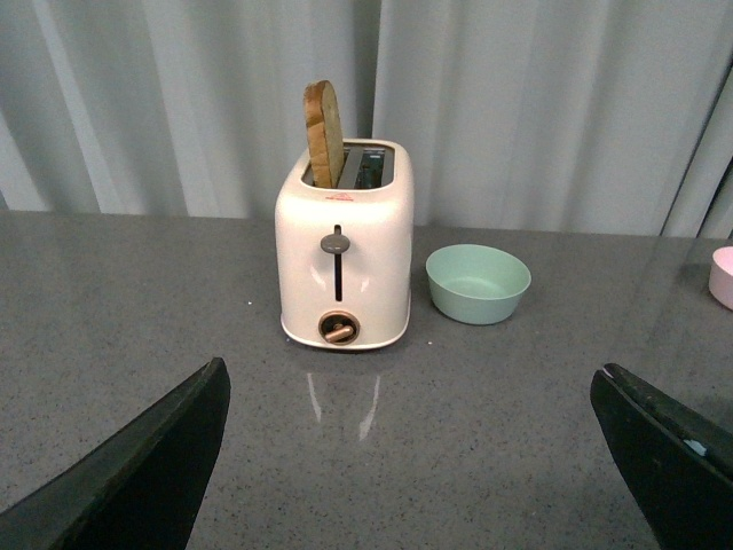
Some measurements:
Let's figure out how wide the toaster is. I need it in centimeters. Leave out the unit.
12.3

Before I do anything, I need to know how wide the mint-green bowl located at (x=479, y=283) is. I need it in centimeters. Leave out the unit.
11.3

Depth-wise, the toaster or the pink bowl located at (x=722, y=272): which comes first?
toaster

